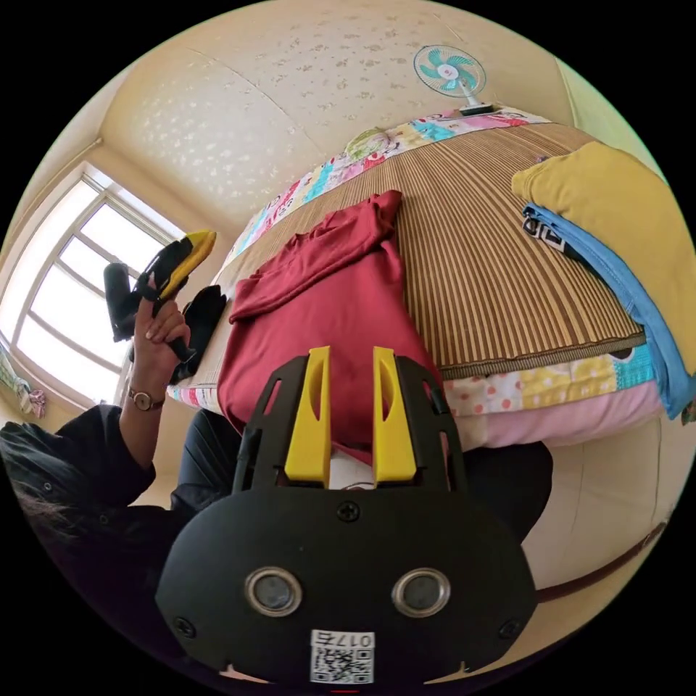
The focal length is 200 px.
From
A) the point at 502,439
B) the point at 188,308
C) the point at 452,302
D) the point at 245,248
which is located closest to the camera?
the point at 502,439

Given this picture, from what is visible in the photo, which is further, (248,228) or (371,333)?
(248,228)

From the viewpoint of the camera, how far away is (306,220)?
0.605m

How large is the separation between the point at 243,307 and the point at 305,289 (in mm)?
175

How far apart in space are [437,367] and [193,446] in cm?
57.7

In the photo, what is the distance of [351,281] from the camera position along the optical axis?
28.9 cm

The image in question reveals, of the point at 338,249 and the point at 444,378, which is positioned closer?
the point at 444,378

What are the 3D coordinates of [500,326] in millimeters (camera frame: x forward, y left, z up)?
(163, -147, 27)

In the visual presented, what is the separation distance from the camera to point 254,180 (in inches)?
44.19

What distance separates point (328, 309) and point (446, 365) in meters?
0.181

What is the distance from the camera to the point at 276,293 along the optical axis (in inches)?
15.24

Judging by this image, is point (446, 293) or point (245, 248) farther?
point (245, 248)

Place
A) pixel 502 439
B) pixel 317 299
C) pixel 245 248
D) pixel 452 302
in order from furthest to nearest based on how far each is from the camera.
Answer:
pixel 245 248, pixel 317 299, pixel 452 302, pixel 502 439

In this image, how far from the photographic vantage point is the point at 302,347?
0.283 metres

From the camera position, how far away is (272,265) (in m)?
0.510

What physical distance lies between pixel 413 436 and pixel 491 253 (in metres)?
0.252

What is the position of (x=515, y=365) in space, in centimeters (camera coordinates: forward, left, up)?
(14.3, -14.7, -0.9)

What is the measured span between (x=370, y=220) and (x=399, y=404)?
1.125 ft

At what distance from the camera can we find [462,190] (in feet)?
0.870

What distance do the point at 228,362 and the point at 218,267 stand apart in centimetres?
166.5

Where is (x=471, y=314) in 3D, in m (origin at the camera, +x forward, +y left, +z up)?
(0.184, -0.126, 0.041)

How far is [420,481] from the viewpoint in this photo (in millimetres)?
57

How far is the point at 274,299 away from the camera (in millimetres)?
385
